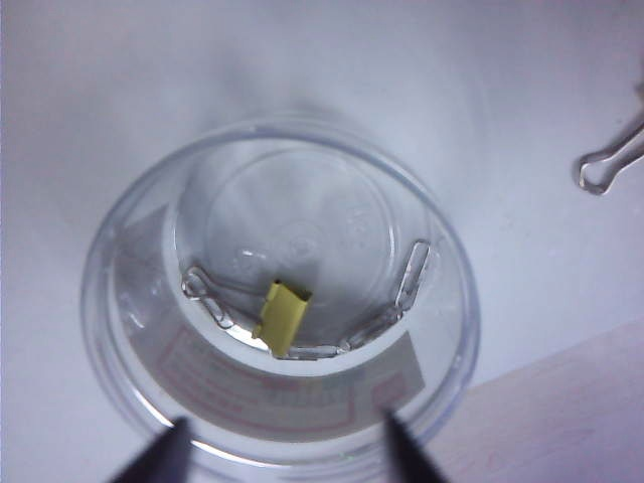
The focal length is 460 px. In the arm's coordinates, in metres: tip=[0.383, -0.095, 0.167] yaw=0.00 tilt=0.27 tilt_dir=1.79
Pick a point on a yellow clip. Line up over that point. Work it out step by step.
Yellow clip: at (285, 306)
Going straight down, the gripper lands at: (320, 288)
Error right in the image ≈ -0.013 m
Error up in the image ≈ -0.005 m
Image right, in the arm's axes = (cos(yaw), sin(yaw)) = (cos(0.00), sin(0.00)) = (1.000, 0.000)
Image up, in the arm's axes = (-sin(yaw), cos(yaw)) = (0.000, 1.000)
Move = error right · image right + error up · image up = -0.013 · (1.000, 0.000) + (-0.005) · (0.000, 1.000) = (-0.013, -0.005) m
Target = tip + move = (0.383, -0.095) + (-0.013, -0.005) = (0.370, -0.100) m
Length of the move = √((-0.013)² + (-0.005)²) = 0.014 m
Lined up already (within 0.02 m)? 0.014 < 0.02, so yes
